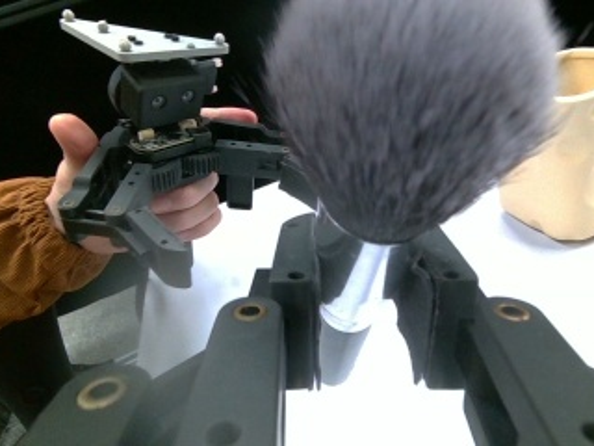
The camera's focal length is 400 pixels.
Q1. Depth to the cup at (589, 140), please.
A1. About 0.227 metres

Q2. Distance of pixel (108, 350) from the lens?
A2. About 1.562 metres

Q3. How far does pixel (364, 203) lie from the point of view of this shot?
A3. About 0.065 metres

